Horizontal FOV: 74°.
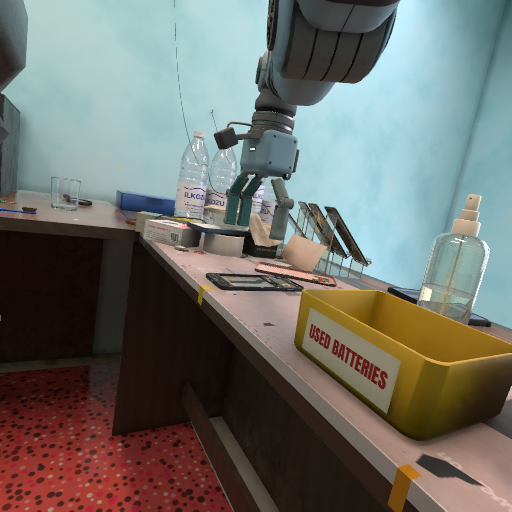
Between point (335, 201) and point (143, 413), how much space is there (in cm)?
161.6

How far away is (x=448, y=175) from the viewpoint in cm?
266.5

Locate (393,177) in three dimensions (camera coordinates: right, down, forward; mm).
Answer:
(967, -552, 2381)

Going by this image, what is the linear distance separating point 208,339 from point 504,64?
2.912m

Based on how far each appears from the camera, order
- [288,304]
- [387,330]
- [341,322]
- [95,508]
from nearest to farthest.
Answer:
1. [341,322]
2. [387,330]
3. [288,304]
4. [95,508]

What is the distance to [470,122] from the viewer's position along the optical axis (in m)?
2.640

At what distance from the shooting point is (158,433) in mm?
1233

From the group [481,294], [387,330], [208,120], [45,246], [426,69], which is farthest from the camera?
[481,294]

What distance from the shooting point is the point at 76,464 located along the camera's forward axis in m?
1.046

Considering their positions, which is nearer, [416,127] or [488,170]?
[416,127]

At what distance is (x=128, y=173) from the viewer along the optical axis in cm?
155.9

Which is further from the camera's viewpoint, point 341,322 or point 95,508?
point 95,508

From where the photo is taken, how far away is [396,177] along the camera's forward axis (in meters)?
2.395

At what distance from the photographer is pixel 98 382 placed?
1465 millimetres

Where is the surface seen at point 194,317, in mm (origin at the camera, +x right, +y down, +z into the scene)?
(-222, 222, 1225)

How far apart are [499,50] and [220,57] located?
2.255 meters

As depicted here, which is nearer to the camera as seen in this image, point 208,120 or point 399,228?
point 208,120

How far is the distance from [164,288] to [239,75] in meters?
1.176

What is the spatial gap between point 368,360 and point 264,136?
0.335 m

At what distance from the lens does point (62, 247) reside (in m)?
1.486

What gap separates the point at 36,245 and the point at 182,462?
3.448ft

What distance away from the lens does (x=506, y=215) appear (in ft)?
7.926

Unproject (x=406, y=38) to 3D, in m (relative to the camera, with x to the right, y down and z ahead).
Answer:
(0.953, -1.377, 2.145)
